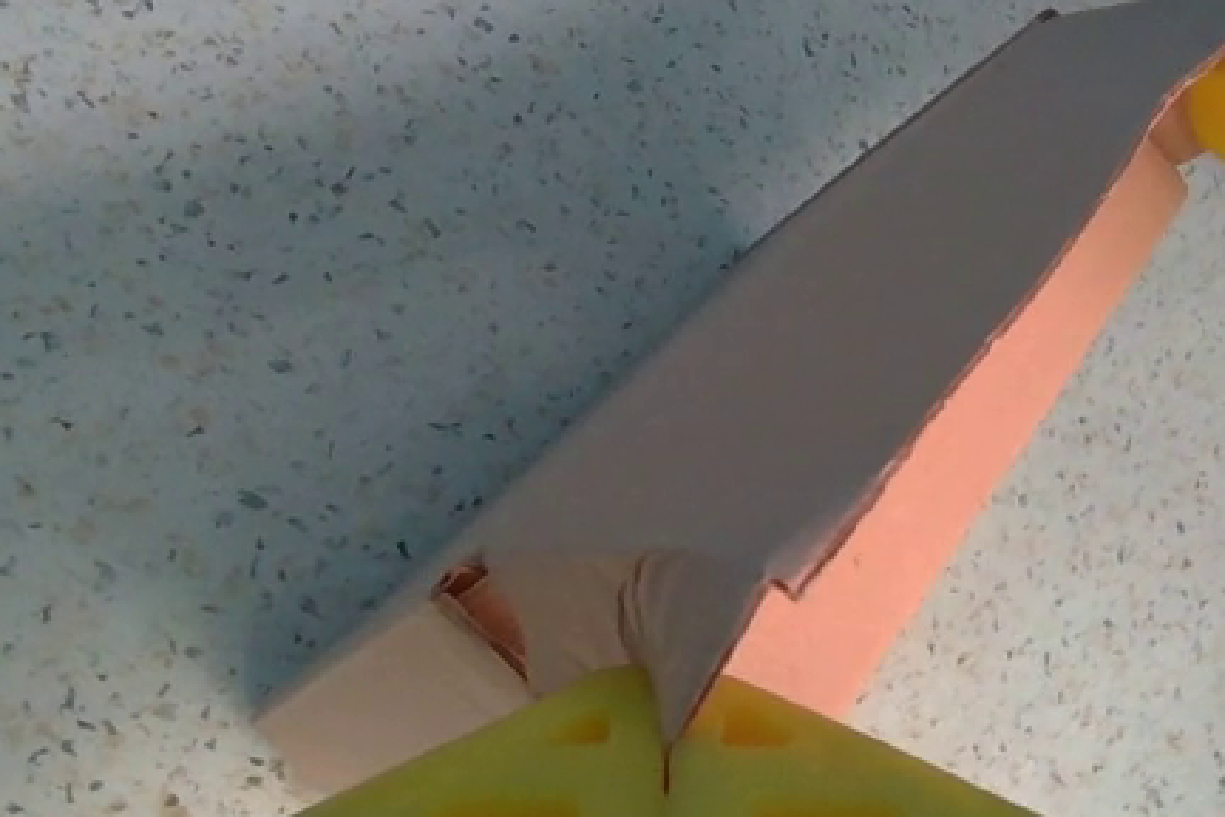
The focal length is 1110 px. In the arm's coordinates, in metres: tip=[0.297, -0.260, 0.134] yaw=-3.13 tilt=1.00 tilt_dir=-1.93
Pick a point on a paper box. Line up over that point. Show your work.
Paper box: at (681, 628)
Going straight down, the gripper lands at: (325, 778)
Gap right in the picture ~ -0.004 m
Gap up in the picture ~ 0.007 m
Picture right, in the arm's axes = (cos(yaw), sin(yaw)) = (cos(-3.13), sin(-3.13)) = (-1.000, -0.012)
Picture up, in the arm's axes = (-sin(yaw), cos(yaw)) = (0.012, -1.000)
Move = gap right * picture right + gap up * picture up = -0.004 * (-1.000, -0.012) + 0.007 * (0.012, -1.000) = (0.004, -0.007) m
Goal = tip + move = (0.297, -0.260) + (0.004, -0.007) = (0.301, -0.267) m
Length of the move = sqrt(0.004**2 + (-0.007)**2) = 0.008 m
Lined up to begin with (within 0.02 m)? 0.008 < 0.02, so yes
